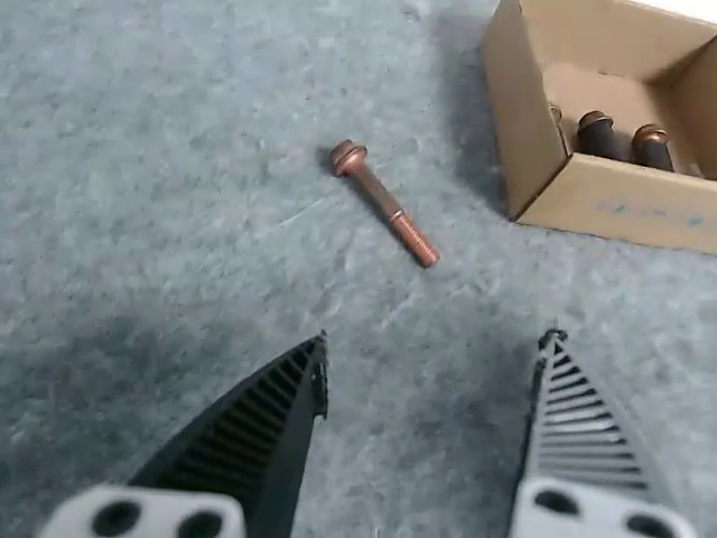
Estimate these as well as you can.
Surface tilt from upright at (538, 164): 1 deg
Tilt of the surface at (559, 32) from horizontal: 90 deg
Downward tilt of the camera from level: 56 deg
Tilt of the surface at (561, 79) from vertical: 89 deg
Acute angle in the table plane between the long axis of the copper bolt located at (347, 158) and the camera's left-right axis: 46 deg
